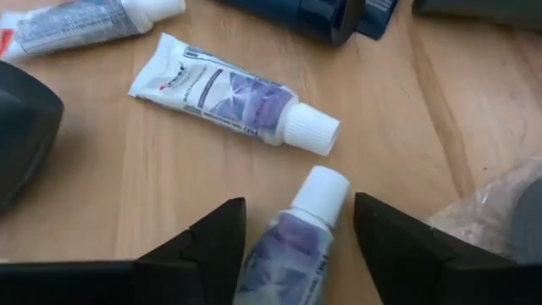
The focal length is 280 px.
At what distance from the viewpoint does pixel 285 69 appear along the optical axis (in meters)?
0.126

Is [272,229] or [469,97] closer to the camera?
[272,229]

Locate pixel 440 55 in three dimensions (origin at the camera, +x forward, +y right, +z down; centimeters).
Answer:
(12.5, 7.7, -4.6)

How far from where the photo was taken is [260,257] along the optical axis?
0.294 ft

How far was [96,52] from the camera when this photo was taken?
0.135 metres

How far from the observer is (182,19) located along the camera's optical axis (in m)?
0.140

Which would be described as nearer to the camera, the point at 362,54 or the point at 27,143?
the point at 27,143

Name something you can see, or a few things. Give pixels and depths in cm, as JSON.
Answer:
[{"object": "small white-capped tube", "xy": [291, 246], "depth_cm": 8.8}]

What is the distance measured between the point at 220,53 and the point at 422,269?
118 mm

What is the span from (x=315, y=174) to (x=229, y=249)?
40mm

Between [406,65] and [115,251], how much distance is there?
0.471 ft

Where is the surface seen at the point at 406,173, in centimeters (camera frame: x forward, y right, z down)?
(10.7, 5.2, 0.7)

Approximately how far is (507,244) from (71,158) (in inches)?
6.78

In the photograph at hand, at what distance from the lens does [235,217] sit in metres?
0.086

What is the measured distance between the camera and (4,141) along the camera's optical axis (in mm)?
94

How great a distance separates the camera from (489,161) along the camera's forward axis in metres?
0.107

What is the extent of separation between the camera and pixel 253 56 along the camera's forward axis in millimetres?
130
